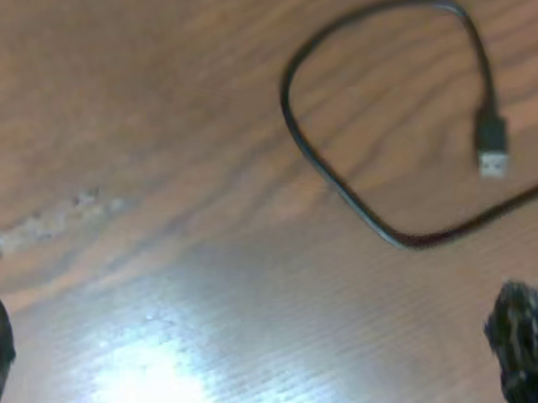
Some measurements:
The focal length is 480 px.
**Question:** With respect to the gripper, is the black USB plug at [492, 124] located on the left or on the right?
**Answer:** right

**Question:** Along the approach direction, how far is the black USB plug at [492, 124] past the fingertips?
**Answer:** about 0.185 m

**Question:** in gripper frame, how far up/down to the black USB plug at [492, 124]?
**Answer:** down: 0.022 m

